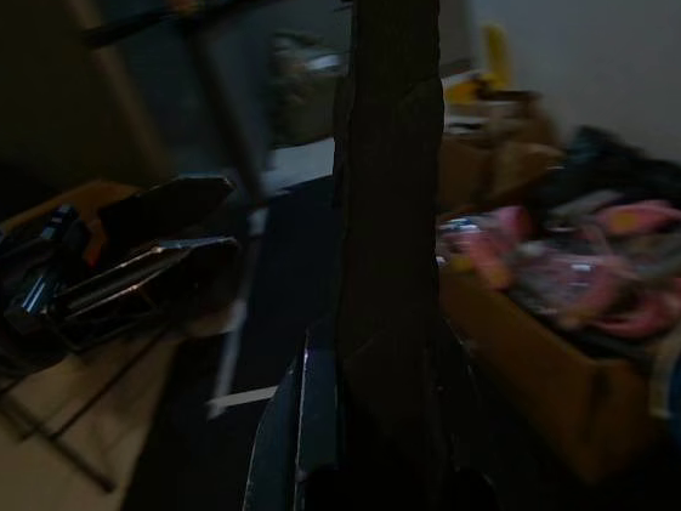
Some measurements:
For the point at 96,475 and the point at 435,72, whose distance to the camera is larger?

The point at 96,475.

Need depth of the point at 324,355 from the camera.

Roughly 8.4 cm.

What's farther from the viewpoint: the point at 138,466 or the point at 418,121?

The point at 138,466.

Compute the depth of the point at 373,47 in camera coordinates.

Roughly 8.9 cm.

